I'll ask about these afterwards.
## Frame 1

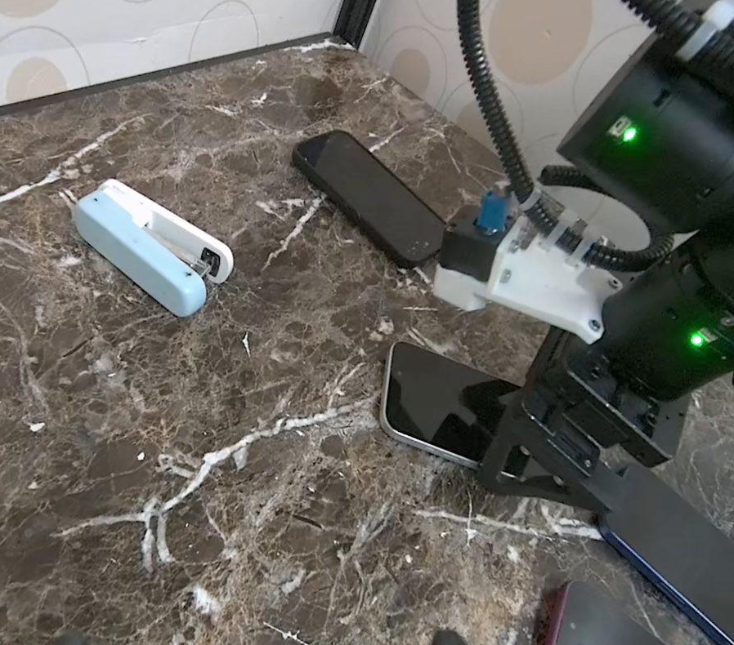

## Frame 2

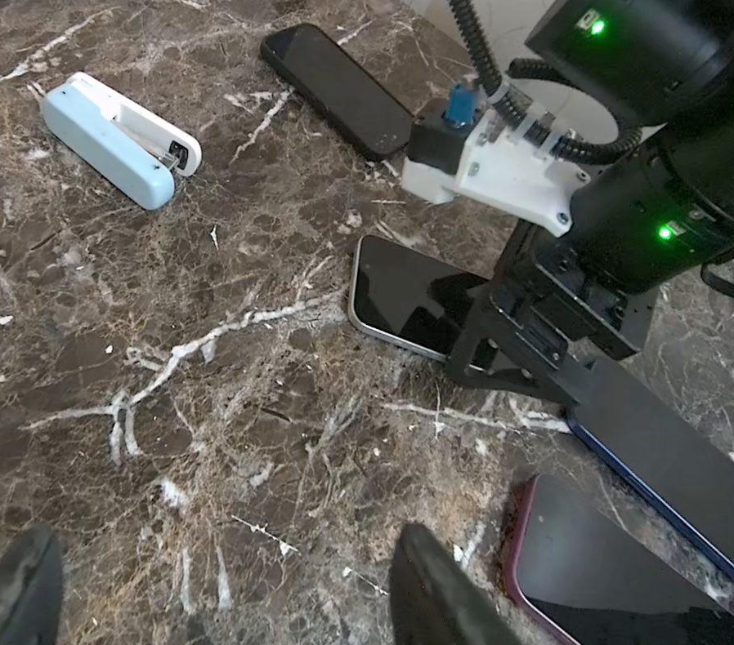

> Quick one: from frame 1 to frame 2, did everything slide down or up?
Up
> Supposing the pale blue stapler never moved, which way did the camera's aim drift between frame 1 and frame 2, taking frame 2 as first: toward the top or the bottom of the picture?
The top
